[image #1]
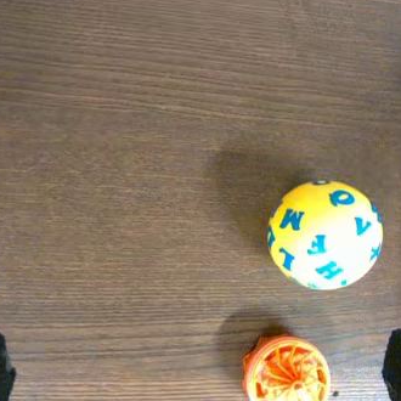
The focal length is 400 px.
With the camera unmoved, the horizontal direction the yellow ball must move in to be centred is left.
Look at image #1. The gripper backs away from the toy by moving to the left.
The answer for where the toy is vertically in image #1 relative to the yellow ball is down.
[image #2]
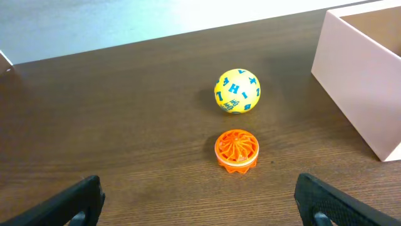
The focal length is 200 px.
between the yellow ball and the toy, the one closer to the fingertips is the toy.
